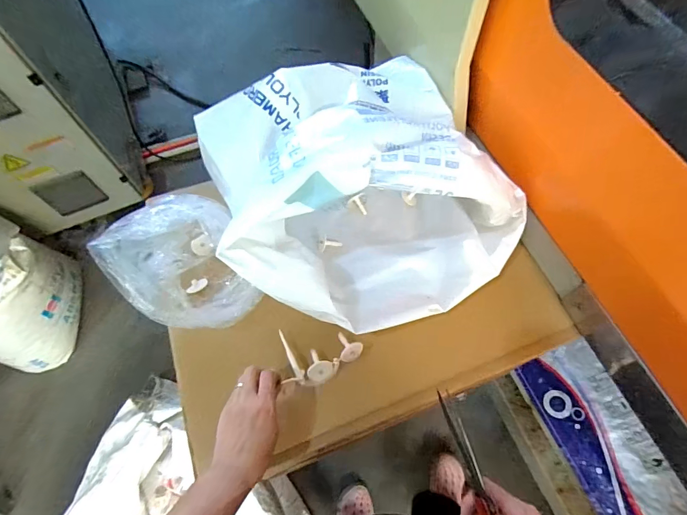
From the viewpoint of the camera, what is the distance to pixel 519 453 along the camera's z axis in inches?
42.47

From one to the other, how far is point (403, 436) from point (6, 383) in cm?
113.7

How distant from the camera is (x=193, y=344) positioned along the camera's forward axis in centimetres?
54.1

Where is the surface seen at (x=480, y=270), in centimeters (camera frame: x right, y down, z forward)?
(20.4, 1.9, 55.9)

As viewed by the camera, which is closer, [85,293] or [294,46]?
[85,293]

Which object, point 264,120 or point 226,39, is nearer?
point 264,120

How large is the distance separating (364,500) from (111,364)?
91.8cm

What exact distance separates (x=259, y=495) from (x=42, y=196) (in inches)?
39.54

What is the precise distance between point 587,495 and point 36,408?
5.037 ft

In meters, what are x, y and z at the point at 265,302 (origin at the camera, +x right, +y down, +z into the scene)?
(-0.109, 0.064, 0.557)

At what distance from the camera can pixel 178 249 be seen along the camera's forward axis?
0.608 metres

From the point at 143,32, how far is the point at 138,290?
178.8cm

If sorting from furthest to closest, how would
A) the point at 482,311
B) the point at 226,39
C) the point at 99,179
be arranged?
the point at 226,39
the point at 99,179
the point at 482,311

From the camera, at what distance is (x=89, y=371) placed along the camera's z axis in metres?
1.292

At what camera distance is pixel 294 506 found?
1.091 metres

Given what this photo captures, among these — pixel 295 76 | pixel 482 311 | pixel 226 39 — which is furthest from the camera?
pixel 226 39

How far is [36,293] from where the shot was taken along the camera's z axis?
1.079 m

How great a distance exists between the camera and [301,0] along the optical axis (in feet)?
6.146

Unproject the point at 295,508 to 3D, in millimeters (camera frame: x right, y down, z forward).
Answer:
(-131, 702, 1090)

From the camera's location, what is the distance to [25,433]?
1.191 meters

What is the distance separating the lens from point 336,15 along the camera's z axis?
187.4cm

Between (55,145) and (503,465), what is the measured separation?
59.95 inches

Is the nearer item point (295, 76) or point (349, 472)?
point (295, 76)
